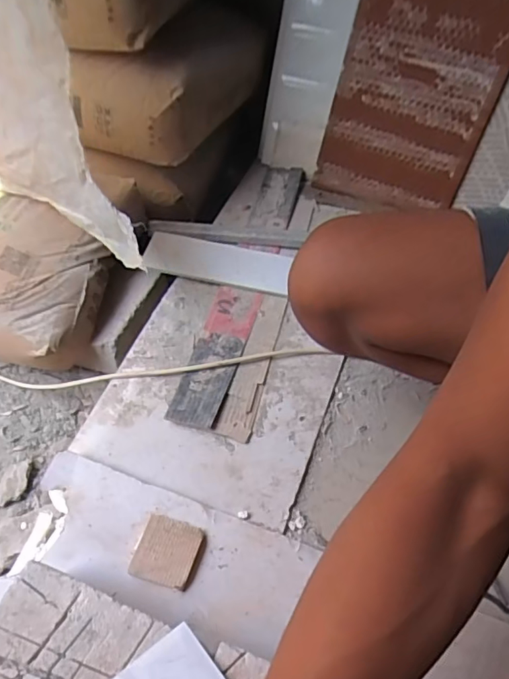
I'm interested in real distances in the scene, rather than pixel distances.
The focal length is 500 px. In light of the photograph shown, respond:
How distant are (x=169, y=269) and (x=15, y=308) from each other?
250 mm

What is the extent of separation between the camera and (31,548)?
1.872 ft

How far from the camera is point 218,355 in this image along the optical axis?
0.734 m

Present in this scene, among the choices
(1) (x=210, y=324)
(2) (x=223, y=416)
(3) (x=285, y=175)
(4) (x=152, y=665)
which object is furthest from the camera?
(3) (x=285, y=175)

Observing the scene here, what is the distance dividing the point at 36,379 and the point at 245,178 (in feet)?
1.824

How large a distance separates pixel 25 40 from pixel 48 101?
6.9 centimetres

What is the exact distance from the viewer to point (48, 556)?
50.3 centimetres

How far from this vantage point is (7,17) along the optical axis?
0.650 meters

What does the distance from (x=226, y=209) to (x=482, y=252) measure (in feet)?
1.931

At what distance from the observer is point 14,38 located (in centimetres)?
67.1

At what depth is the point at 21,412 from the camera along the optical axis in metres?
0.786

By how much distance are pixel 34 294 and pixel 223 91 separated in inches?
19.09

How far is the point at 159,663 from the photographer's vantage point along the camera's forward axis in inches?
14.90

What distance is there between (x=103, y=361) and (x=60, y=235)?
20.0 centimetres

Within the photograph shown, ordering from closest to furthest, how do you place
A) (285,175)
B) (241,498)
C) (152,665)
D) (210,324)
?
(152,665) < (241,498) < (210,324) < (285,175)

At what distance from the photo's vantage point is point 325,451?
650mm

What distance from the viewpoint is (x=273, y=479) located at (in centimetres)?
60.7

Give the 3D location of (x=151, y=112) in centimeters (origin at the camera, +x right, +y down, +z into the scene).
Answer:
(-15.8, -33.2, 81.4)

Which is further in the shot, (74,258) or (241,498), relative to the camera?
(74,258)

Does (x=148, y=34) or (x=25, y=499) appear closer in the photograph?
(x=25, y=499)

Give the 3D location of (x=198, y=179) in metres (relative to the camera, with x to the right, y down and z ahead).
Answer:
(-0.105, -0.279, 0.962)

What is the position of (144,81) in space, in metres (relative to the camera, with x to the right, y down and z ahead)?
(-0.168, -0.377, 0.818)

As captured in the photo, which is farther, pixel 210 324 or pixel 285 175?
pixel 285 175
